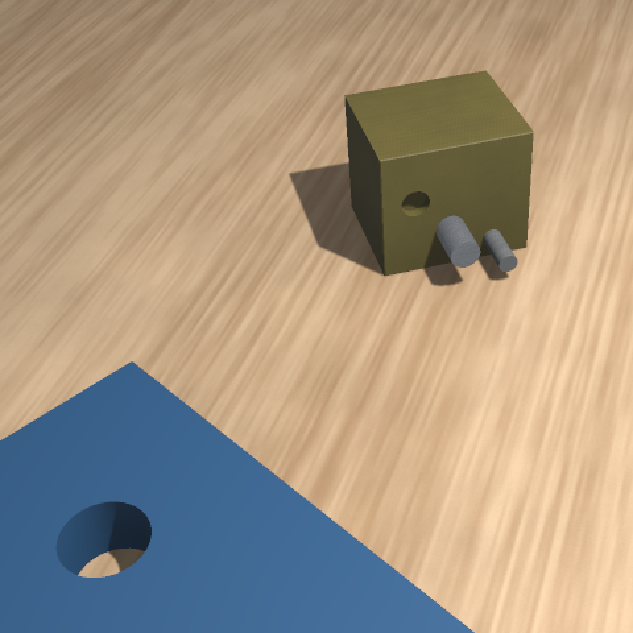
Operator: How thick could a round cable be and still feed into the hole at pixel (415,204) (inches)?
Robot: 0.5 inches
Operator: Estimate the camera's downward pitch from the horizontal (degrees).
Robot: 40 deg
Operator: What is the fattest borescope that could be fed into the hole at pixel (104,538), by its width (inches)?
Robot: 1.3 inches
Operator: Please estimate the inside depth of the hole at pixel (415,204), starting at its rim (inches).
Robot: 0.2 inches
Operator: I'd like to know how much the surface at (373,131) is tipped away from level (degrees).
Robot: 1 deg
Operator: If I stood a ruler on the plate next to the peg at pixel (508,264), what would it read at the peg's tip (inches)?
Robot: 0.9 inches
